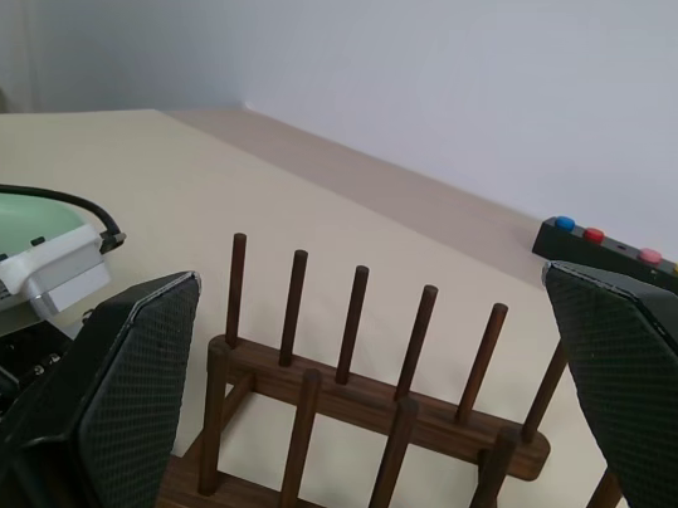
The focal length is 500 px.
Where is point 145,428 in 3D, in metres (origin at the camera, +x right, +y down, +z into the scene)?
(-0.029, 0.026, 0.073)

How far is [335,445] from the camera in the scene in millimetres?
271

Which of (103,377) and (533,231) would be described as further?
(533,231)

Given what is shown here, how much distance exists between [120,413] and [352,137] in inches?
33.51

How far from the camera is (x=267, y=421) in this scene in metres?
0.278

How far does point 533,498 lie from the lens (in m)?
0.261

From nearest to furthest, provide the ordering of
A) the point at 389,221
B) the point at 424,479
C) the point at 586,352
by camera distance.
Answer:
1. the point at 586,352
2. the point at 424,479
3. the point at 389,221

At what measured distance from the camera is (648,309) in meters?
0.073

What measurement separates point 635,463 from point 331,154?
768mm

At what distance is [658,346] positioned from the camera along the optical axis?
0.069 metres

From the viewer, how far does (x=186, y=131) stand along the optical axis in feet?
2.614

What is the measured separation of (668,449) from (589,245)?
0.540 metres

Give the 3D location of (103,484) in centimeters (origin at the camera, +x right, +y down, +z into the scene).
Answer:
(-3.0, 2.9, 6.1)

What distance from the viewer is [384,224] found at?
1.911 ft

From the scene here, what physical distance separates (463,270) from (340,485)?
302 millimetres

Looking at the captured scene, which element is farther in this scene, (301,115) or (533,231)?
(301,115)

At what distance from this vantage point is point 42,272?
190 mm

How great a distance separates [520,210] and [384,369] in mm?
487

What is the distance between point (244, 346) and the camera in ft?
0.998

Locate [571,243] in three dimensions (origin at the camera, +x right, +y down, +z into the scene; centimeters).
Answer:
(26.4, -1.2, 56.5)

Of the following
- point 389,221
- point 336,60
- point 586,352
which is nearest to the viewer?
point 586,352

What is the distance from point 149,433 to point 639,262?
56.9 cm

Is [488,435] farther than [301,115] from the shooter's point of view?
No
